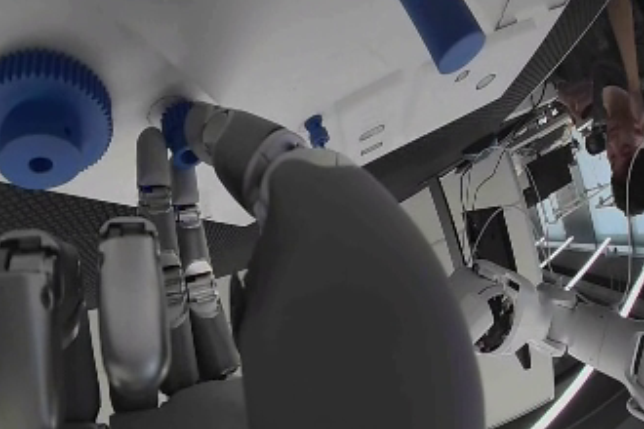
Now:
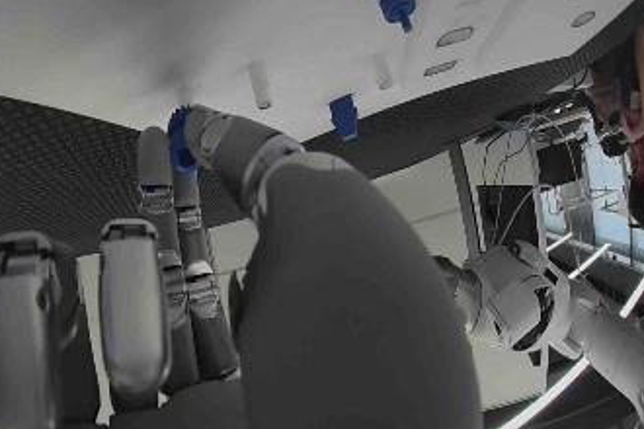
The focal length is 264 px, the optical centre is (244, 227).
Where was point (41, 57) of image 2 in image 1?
[130, 170]
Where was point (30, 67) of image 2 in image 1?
[121, 174]
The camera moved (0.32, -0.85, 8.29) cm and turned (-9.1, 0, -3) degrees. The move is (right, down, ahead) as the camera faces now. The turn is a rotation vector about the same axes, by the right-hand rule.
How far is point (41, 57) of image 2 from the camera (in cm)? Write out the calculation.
In image 1: (130, 170)
Lens distortion: too large to triangulate
Depth ≈ 7.4 cm
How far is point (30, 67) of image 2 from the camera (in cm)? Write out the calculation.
In image 1: (121, 174)
Lens distortion: too large to triangulate
Depth ≈ 7.5 cm
